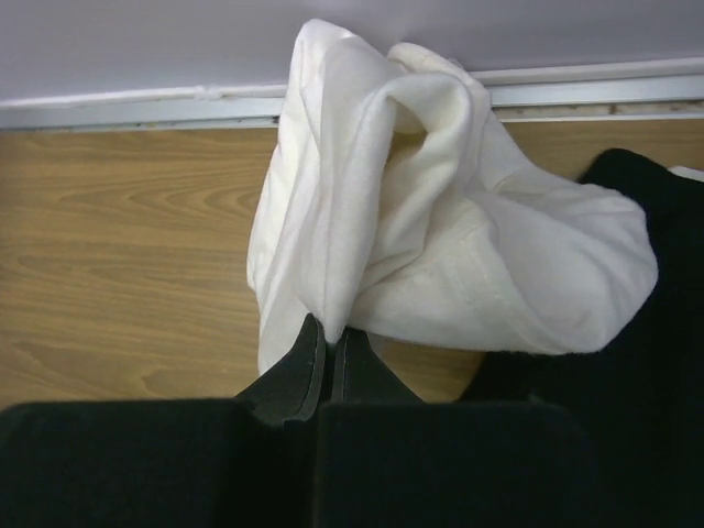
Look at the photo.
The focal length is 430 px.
Of point column 218, row 340 and point column 113, row 438, the shallower in depth is point column 113, row 438.
The vector from point column 25, row 212 to point column 263, row 154 has a length of 30.7 cm.
Between point column 223, row 273 and point column 218, row 340, the distance is 5.8 cm.
Given point column 552, row 163 and point column 210, row 187, the farther one from the lens is point column 210, row 187.
The distance from the camera to point column 223, row 273 is 37.4 cm.
